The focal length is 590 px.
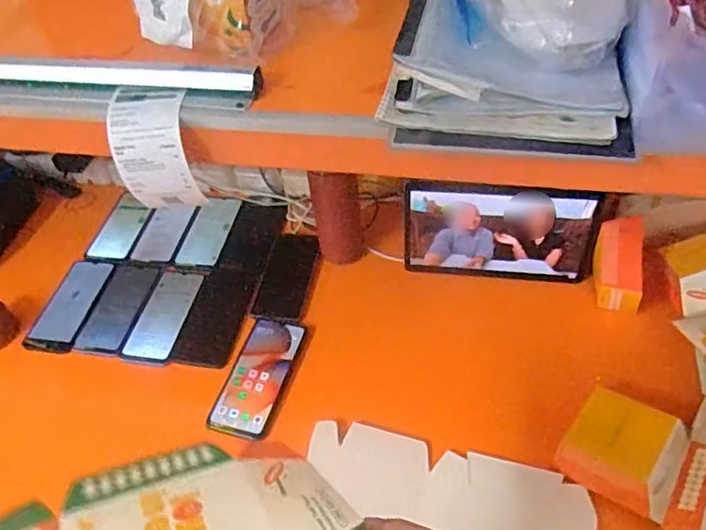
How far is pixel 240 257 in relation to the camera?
901 mm

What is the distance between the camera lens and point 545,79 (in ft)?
1.718

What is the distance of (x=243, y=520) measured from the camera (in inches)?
13.09

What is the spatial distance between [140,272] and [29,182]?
0.941ft

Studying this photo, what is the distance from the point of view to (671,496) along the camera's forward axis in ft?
1.966

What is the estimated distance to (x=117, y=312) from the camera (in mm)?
841

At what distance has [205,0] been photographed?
0.596 m

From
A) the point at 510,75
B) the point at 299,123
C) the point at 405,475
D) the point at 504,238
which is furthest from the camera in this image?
the point at 504,238

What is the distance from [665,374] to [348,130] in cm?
47.8

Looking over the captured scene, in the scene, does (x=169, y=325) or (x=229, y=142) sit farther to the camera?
(x=169, y=325)

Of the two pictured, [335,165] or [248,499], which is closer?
[248,499]

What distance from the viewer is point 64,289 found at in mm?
865

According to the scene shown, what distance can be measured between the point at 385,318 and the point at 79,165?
23.10 inches

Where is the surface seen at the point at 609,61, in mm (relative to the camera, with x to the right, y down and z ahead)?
(226, -180, 518)

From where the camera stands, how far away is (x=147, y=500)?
0.356m

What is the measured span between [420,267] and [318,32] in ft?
1.173

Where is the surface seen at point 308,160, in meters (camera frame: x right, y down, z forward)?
(-0.045, -0.106, 0.592)

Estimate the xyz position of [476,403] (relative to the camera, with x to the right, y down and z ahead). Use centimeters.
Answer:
(15.0, 16.7, 70.9)

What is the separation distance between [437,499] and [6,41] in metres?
0.916

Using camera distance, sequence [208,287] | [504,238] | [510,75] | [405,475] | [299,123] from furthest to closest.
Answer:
[208,287] > [504,238] > [405,475] > [299,123] > [510,75]

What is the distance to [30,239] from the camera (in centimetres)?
97.0

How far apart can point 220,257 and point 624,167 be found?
1.927 ft

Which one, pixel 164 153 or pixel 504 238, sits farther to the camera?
pixel 504 238
